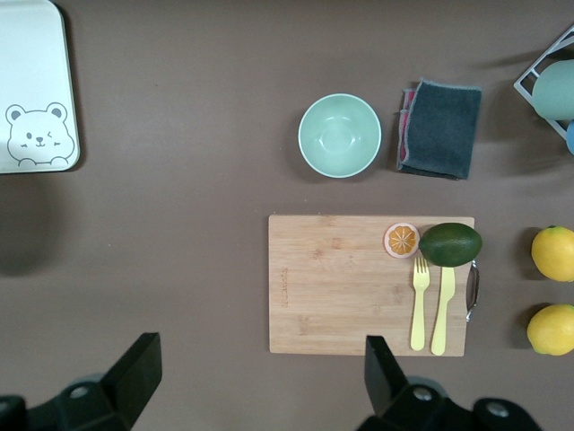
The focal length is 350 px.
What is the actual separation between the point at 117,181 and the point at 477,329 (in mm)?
661

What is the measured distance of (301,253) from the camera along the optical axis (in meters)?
0.568

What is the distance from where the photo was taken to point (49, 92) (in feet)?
1.849

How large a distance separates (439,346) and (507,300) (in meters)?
0.137

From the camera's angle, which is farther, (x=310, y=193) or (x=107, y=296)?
(x=107, y=296)

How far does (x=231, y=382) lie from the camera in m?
0.621

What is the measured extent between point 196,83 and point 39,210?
35.2 centimetres

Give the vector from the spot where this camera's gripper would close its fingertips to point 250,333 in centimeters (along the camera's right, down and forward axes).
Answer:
(-5.7, 14.4, 44.3)

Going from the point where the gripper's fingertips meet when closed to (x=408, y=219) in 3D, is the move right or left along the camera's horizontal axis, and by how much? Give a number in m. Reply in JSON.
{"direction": "right", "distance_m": 0.201}

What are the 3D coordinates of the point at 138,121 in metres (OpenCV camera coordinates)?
(-0.248, -0.157, 0.568)

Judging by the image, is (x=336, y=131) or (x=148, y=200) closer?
(x=336, y=131)

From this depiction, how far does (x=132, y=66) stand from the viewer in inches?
21.91

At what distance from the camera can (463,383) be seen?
0.599 meters

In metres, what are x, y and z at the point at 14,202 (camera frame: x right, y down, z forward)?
(-0.477, -0.025, 0.597)

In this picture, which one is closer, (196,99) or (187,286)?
(196,99)

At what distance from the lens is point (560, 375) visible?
23.21 inches

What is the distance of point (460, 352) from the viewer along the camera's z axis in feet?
1.902

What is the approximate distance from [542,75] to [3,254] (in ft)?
2.976

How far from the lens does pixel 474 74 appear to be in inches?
20.95

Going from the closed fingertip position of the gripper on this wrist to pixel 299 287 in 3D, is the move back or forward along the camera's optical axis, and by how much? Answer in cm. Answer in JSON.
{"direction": "forward", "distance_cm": 41.3}

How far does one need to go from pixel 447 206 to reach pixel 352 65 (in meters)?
0.271

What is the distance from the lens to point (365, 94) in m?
0.544

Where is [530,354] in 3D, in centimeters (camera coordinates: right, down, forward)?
(41.2, 23.4, 58.7)

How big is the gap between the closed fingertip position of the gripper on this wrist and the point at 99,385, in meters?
0.075

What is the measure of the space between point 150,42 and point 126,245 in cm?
33.7
